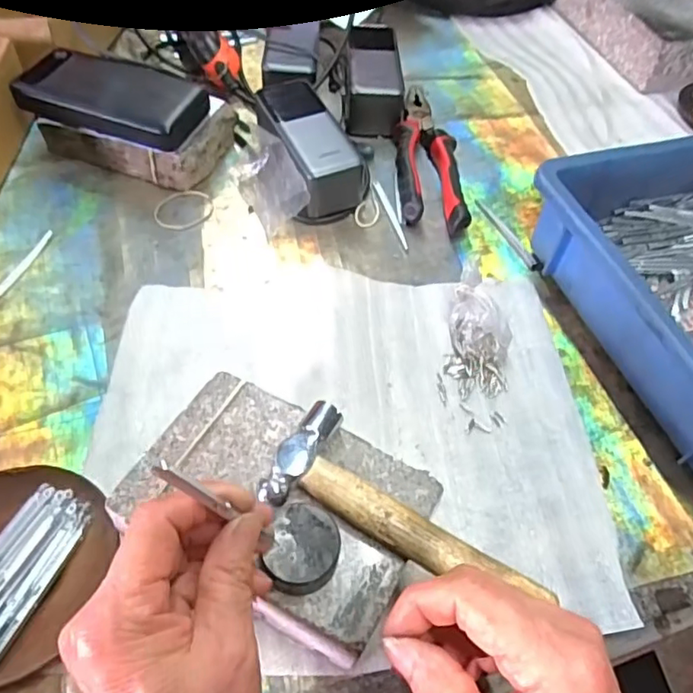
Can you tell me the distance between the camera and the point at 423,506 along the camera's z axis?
312 millimetres

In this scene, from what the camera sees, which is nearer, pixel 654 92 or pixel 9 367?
pixel 9 367

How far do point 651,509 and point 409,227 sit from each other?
29.2 cm

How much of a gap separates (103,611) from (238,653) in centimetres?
4.9

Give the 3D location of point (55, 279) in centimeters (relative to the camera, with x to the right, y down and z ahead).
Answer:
(-22.7, -5.3, 46.2)

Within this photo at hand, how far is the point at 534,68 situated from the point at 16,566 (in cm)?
67.5

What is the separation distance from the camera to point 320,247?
501 mm

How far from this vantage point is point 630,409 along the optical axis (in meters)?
0.43

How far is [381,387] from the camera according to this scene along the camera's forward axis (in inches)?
16.46

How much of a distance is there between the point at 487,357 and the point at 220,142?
1.027 ft

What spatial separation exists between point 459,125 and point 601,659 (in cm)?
53.9

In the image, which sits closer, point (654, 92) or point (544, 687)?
point (544, 687)

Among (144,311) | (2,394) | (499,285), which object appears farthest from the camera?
(499,285)

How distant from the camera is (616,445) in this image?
1.356 feet

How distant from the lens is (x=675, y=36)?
2.149 feet

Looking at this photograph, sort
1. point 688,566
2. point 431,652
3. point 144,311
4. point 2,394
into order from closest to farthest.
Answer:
point 431,652 → point 688,566 → point 2,394 → point 144,311

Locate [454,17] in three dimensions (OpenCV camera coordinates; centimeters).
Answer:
(14.0, -42.7, 76.7)

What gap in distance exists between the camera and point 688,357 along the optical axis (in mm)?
362

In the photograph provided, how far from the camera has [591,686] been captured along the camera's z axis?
0.633ft

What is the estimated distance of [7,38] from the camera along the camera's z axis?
20.65 inches

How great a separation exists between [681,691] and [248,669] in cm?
88.7

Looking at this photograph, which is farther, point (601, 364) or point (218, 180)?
point (218, 180)

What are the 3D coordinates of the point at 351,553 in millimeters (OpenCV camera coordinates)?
(2, 103, 296)
